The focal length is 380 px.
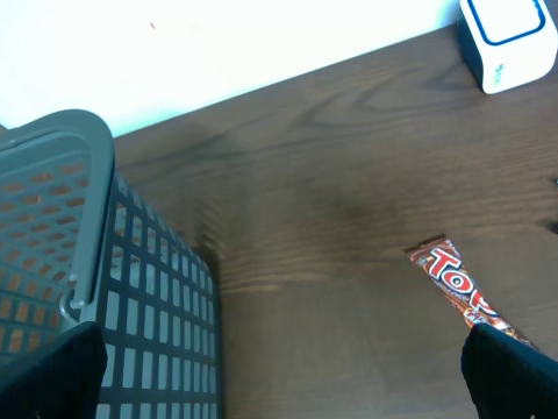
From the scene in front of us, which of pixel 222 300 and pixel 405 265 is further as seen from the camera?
pixel 222 300

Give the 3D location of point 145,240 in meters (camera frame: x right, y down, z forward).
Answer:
(-0.117, 0.027, 0.333)

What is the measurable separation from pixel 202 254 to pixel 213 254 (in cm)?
1.7

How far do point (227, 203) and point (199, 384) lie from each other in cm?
26.9

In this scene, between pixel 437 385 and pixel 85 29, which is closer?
pixel 437 385

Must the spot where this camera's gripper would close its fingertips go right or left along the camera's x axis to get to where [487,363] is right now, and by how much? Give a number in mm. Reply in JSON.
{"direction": "right", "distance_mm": 48}

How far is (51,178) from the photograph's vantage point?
0.362 meters

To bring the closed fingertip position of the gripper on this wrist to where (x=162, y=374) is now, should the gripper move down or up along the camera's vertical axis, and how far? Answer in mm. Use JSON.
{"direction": "down", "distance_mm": 104}

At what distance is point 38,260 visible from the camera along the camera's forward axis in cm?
48.8

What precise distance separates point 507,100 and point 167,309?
499mm

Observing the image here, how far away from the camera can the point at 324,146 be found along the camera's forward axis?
0.566 meters

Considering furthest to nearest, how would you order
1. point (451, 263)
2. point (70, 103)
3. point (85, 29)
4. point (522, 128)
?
point (70, 103), point (85, 29), point (522, 128), point (451, 263)

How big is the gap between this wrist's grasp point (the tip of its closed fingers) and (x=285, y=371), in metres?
0.382

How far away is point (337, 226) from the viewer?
1.650 feet

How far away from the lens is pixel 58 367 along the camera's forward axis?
0.076m

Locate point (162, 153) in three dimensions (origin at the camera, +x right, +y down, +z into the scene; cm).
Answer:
(-20.8, -10.0, 67.2)

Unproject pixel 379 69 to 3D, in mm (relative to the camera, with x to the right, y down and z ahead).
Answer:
(159, -222, 596)

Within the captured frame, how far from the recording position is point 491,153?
0.479 m

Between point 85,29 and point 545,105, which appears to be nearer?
point 545,105

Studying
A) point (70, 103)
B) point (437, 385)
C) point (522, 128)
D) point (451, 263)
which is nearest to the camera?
point (437, 385)

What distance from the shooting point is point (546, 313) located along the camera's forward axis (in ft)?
1.267

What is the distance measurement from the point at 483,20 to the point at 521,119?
13.6 centimetres

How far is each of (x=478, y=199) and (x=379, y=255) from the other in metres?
0.138

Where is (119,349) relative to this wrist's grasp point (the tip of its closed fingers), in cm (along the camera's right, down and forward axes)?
(-11.0, 6.3, 16.5)

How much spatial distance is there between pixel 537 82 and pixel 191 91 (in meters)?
0.529

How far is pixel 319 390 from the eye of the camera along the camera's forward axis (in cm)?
42.3

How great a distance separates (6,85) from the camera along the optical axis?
62.0 centimetres
